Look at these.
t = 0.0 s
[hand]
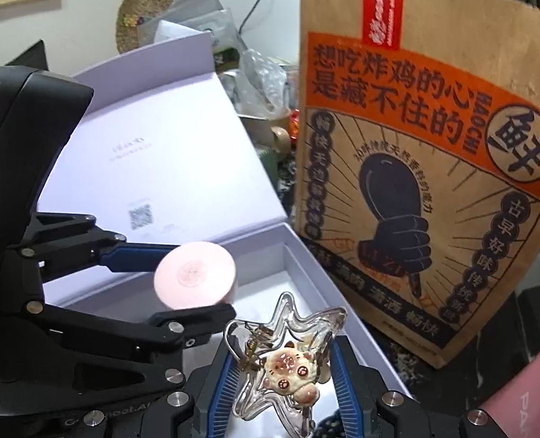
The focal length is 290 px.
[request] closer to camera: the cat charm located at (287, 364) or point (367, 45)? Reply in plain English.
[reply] The nearer one is the cat charm located at (287, 364).
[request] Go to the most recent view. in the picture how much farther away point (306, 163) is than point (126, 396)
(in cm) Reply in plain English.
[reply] 11.2 cm.
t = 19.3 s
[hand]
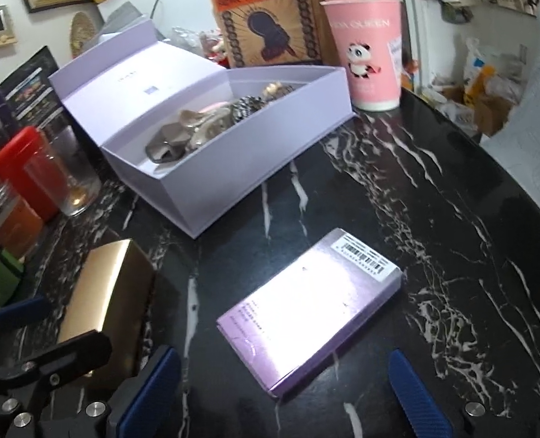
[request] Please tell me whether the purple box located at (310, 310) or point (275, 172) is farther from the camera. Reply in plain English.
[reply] I'd go with point (275, 172).
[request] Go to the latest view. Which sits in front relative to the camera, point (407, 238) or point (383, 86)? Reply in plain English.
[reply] Point (407, 238) is closer.
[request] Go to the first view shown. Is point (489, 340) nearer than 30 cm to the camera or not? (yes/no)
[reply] yes
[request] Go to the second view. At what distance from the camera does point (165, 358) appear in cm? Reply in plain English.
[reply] The camera is 9.4 cm from point (165, 358).
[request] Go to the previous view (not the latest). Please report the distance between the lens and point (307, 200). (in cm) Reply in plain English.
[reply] Approximately 20.0 cm.
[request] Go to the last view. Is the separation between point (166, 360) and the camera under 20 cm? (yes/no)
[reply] yes
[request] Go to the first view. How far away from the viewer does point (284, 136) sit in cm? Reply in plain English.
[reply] The camera is 36.9 cm from point (284, 136).
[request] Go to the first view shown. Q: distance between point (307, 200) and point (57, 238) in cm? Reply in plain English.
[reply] Around 16.1 cm.
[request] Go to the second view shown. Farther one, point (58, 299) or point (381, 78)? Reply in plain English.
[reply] I think point (381, 78).
